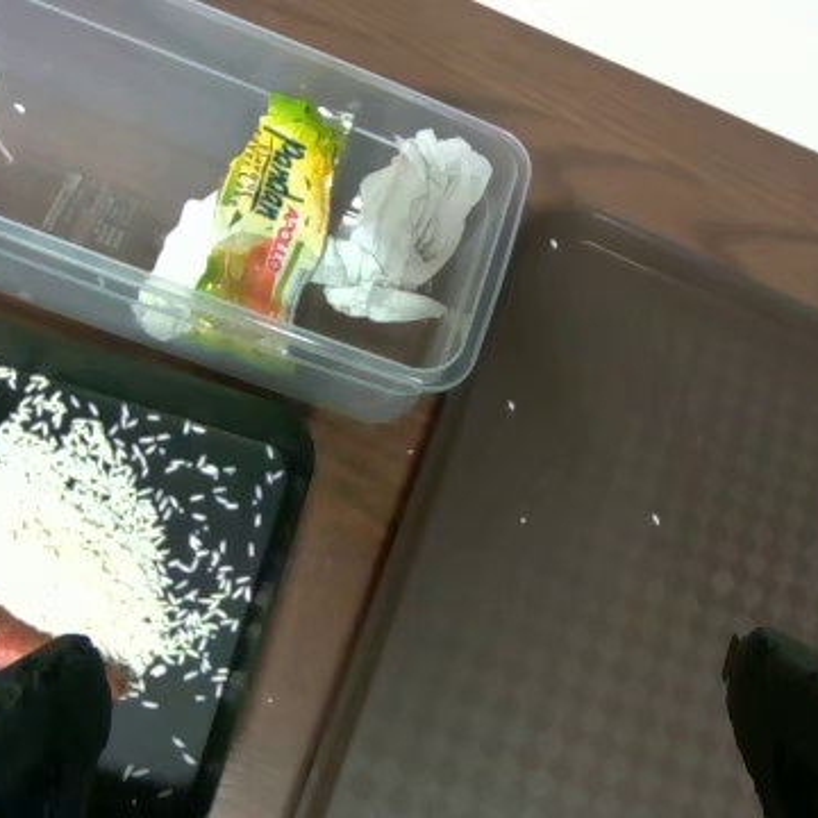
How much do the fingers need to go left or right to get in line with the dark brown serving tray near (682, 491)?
Right by 0.149 m
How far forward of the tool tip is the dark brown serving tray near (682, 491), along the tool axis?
About 0.275 m
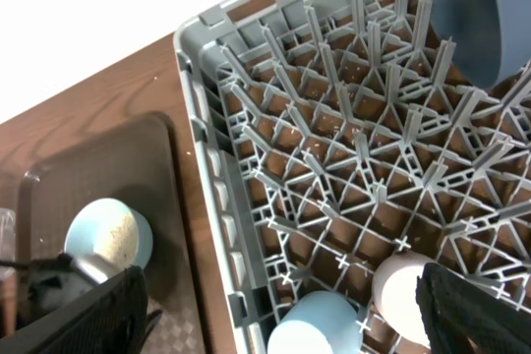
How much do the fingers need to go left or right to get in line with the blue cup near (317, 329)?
Right by 0.033 m
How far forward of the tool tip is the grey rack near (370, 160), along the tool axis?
About 0.268 m
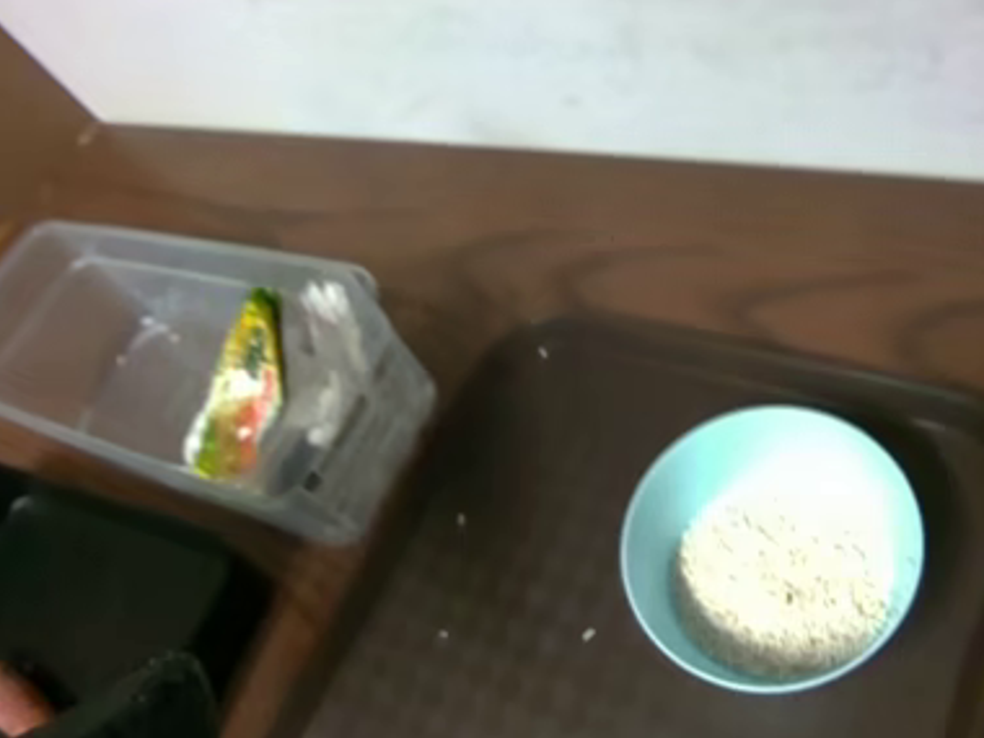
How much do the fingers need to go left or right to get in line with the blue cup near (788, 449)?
Right by 0.078 m
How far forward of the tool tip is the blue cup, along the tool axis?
About 0.257 m
